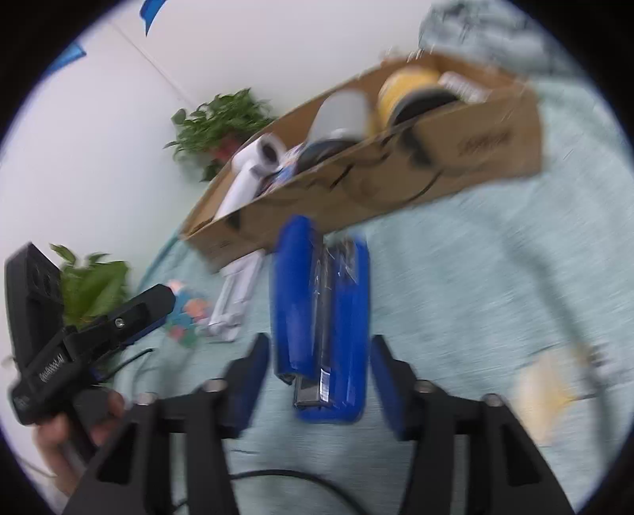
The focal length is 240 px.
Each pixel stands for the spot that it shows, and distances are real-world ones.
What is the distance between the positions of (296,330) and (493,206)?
0.164 meters

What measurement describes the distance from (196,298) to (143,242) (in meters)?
0.684

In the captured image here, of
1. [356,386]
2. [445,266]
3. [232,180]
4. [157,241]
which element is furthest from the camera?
[157,241]

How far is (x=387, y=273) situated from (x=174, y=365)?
0.918ft

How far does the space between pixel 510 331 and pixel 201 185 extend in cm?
114.7

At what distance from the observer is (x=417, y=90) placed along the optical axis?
0.426 feet

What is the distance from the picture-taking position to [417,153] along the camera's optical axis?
0.147 metres

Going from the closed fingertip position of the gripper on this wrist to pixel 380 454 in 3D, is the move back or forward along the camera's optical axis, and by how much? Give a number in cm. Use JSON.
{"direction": "back", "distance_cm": 3.1}

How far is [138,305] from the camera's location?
11.1 cm

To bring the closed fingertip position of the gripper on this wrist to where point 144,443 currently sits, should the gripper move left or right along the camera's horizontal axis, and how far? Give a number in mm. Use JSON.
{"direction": "left", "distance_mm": 51}

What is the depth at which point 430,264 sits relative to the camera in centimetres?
15.3

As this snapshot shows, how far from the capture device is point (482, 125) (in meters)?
0.114

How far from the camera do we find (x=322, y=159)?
6.82 inches

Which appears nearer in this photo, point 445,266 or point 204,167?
point 445,266

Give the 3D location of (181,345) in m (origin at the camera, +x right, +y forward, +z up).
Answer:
(-0.185, 0.279, -0.095)

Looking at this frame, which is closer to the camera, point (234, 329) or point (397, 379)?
point (397, 379)

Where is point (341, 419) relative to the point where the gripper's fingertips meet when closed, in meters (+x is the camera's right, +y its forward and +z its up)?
(0.010, -0.019, -0.039)

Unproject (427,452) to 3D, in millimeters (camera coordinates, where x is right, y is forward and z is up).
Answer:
(28, 46, -46)

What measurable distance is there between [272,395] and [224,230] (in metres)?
0.177

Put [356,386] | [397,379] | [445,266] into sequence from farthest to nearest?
[445,266], [356,386], [397,379]

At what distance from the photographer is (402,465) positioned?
8.8 cm

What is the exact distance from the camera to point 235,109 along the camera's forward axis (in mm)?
778

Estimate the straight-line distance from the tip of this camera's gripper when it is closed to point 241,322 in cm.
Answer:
13.1

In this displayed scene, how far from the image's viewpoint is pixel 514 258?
11.5cm

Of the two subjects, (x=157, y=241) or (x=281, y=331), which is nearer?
(x=281, y=331)

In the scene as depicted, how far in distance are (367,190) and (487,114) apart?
0.114m

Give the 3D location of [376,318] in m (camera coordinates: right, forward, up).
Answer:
(0.037, 0.154, -0.029)
